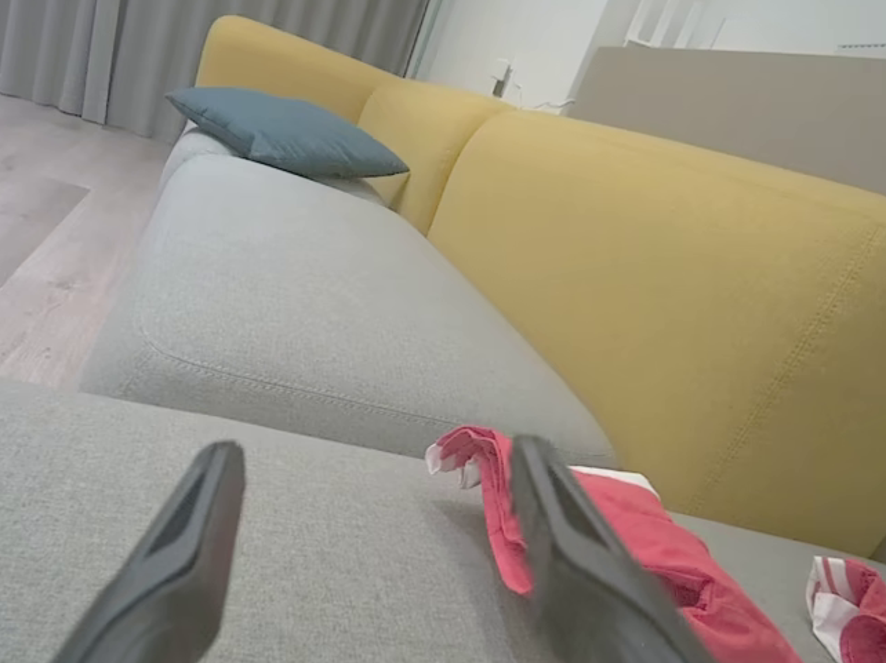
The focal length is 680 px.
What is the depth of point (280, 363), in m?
0.619
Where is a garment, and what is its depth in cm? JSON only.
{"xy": [741, 638], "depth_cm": 29.7}
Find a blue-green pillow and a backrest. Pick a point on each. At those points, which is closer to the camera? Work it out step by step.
Blue-green pillow: at (282, 133), depth ≈ 160.7 cm
Backrest: at (773, 321), depth ≈ 66.2 cm
Comparison: 66.2 < 160.7
Closer to the camera: backrest
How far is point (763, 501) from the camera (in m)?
0.705
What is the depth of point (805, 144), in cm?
106.0
